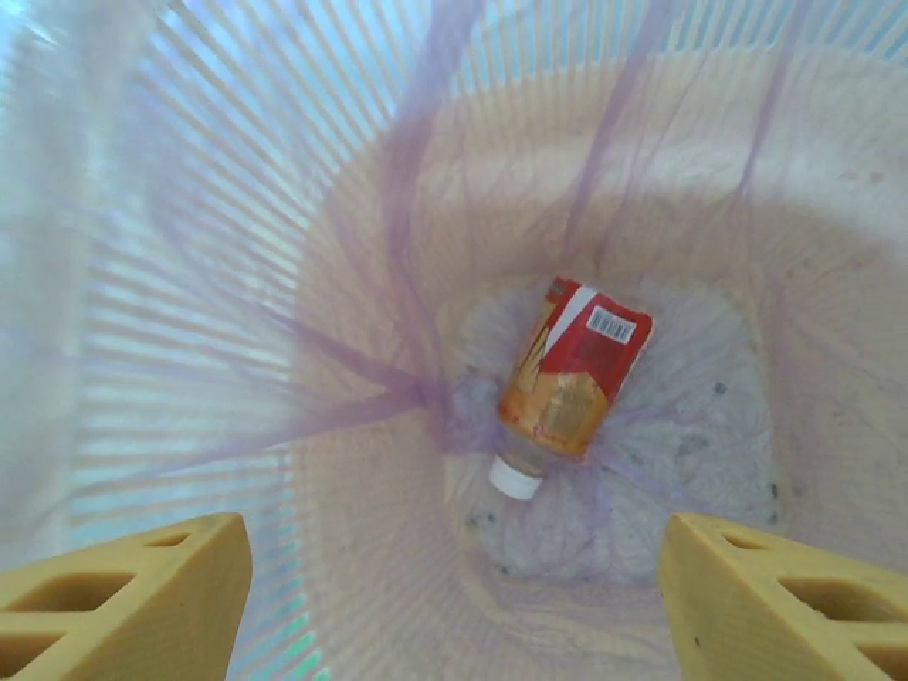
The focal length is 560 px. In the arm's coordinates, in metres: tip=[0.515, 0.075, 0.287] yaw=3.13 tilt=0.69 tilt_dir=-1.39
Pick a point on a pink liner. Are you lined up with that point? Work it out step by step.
Pink liner: pixel (426, 383)
Spot straight below the gripper: (523, 480)
Offset right in the image ≈ -0.054 m
Offset up in the image ≈ 0.055 m
Image right, in the arm's axes = (cos(yaw), sin(yaw)) = (cos(3.13), sin(3.13)) = (-1.000, 0.012)
Image up, in the arm's axes = (-sin(yaw), cos(yaw)) = (-0.012, -1.000)
Move = offset right × image right + offset up × image up = -0.054 × (-1.000, 0.012) + 0.055 × (-0.012, -1.000) = (0.053, -0.056) m
Goal = tip + move = (0.515, 0.075) + (0.053, -0.056) = (0.568, 0.019) m
Length of the move = √(0.053² + (-0.056)²) = 0.077 m
Lined up (within 0.02 m)? 0.077 ≥ 0.02, so no
